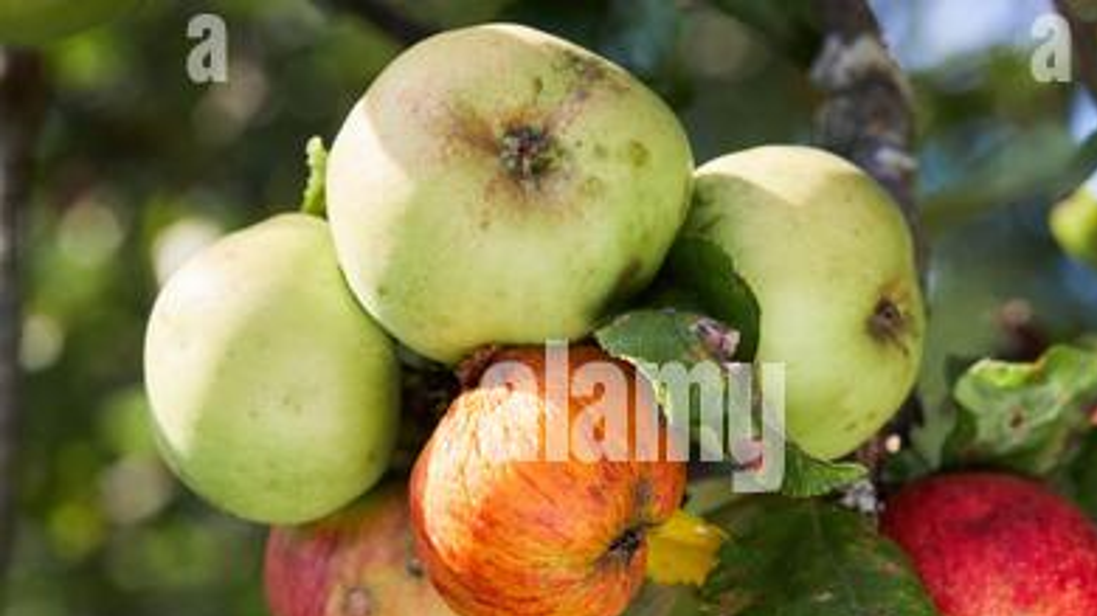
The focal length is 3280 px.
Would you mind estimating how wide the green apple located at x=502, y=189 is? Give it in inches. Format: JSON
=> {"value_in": 2.8}
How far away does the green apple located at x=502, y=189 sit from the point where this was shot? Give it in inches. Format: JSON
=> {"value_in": 24.8}
